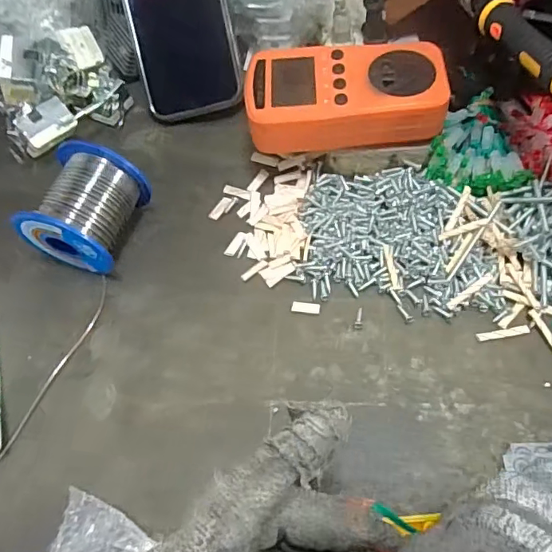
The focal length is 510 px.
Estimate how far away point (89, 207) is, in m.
0.307
